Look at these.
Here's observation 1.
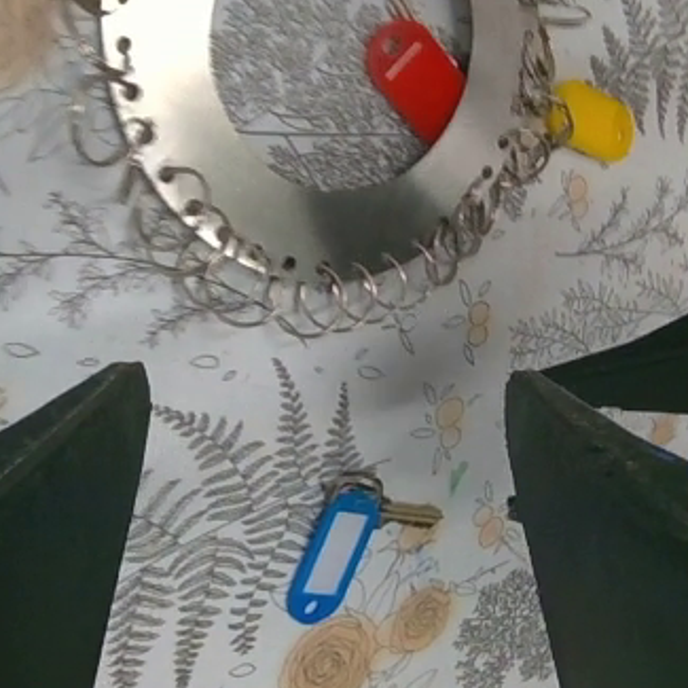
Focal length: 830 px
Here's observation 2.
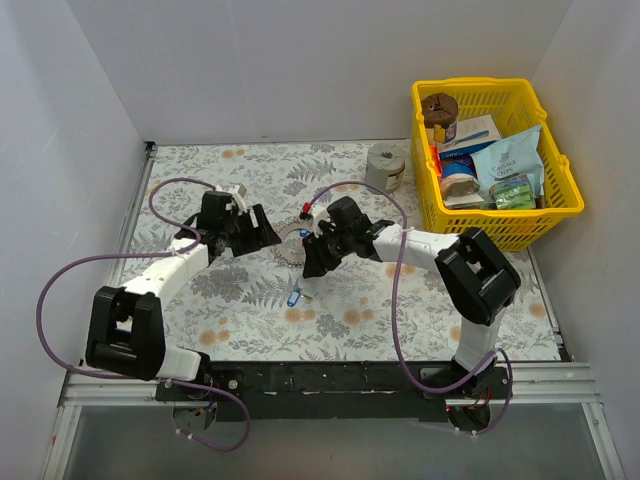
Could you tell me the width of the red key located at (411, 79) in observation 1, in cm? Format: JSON {"estimate_cm": 2.4}
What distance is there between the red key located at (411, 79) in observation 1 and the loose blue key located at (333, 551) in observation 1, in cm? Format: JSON {"estimate_cm": 15.5}
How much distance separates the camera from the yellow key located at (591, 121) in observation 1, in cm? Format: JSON {"estimate_cm": 29.1}
